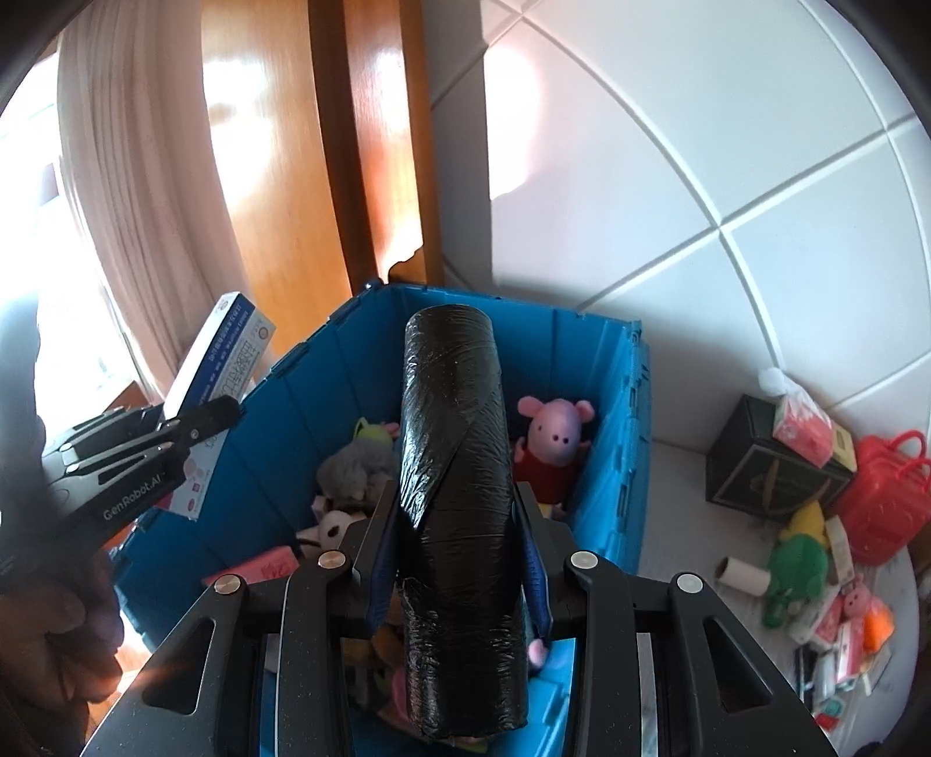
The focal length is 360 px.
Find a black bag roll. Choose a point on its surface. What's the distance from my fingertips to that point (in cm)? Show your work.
Where the fingertips would meet: at (461, 496), depth ≈ 12.9 cm
Black bag roll: at (460, 543), depth ≈ 9.4 cm
Ahead = object depth - fingertip depth = 9.4 - 12.9 = -3.5 cm
Right of the fingertips ≈ -0.1 cm
Down from the fingertips ≈ 0.4 cm
Distance = √(ahead² + right² + down²) = √((-3.5)² + (-0.1)² + 0.4²) = 3.5 cm
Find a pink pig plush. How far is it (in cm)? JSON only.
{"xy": [547, 458], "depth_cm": 48.1}
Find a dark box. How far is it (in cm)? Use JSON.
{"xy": [754, 474], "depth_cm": 44.3}
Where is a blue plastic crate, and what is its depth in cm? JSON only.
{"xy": [341, 377], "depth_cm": 49.0}
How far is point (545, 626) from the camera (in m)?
0.065
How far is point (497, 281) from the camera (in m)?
0.607
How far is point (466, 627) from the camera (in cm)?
8.2
